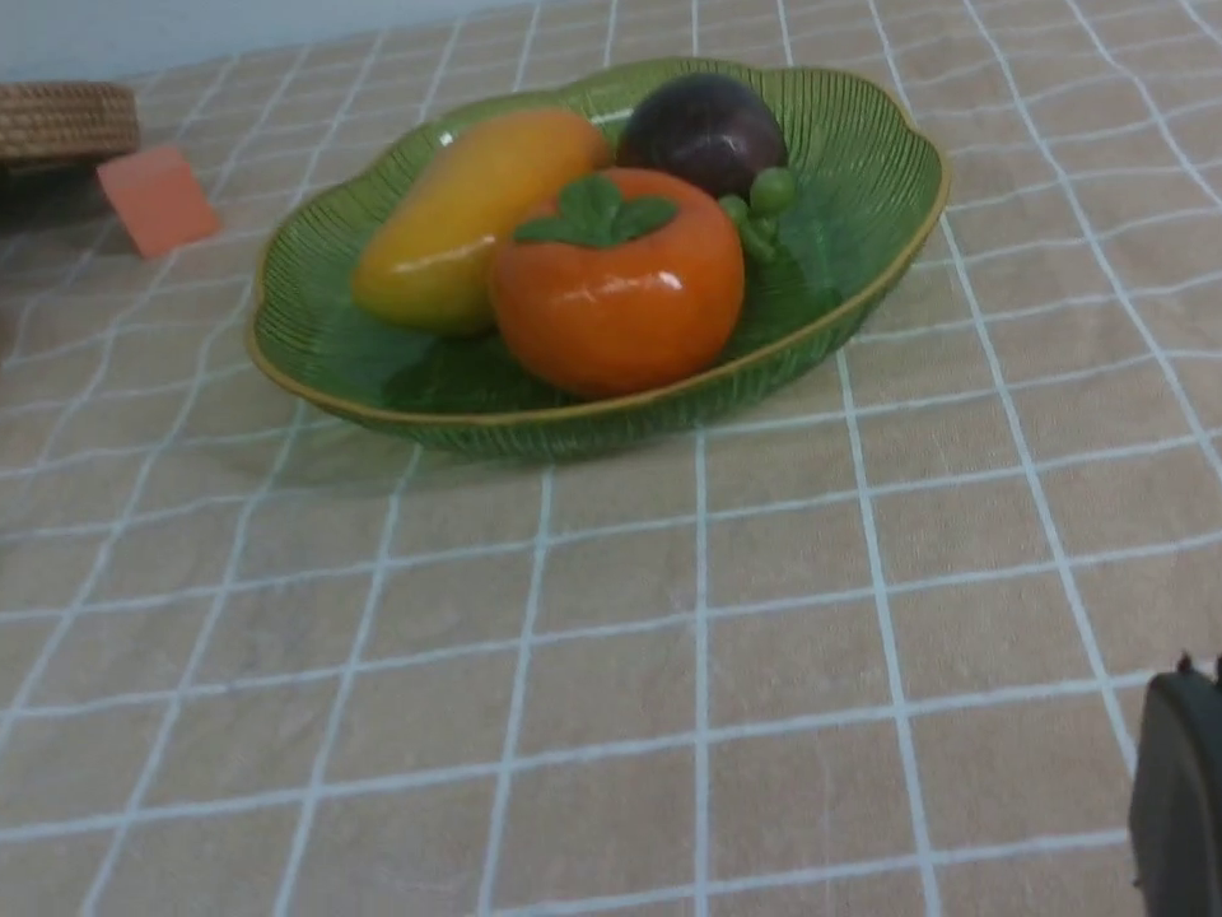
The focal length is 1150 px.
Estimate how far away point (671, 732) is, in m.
0.285
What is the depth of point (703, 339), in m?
0.361
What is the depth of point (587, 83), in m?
0.508
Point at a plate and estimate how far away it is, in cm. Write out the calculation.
Position in the image: (430, 390)
Edge pixels: (248, 351), (948, 174)
Apparent size = √((948 - 248)² + (351 - 174)²) = 722 px
Actual size ≈ 24.2 cm
Distance from the camera = focal length · actual size / apparent size = 1150 · 24.2 / 722 = 38.5 cm
